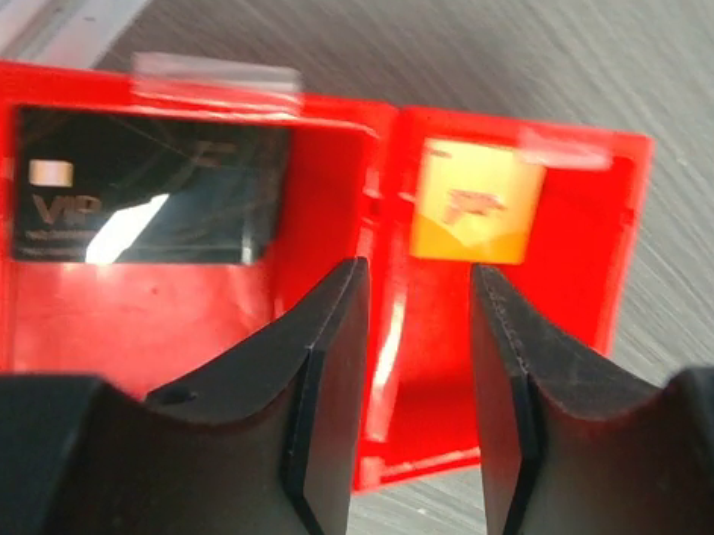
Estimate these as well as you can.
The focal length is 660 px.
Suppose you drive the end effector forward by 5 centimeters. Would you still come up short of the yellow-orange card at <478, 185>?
Yes
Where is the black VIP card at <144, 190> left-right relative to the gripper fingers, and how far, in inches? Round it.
Left 4 inches
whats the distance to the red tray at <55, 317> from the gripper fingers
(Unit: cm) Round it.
17 centimeters
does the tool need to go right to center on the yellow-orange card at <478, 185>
Yes
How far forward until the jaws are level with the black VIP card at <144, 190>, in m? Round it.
0.07 meters
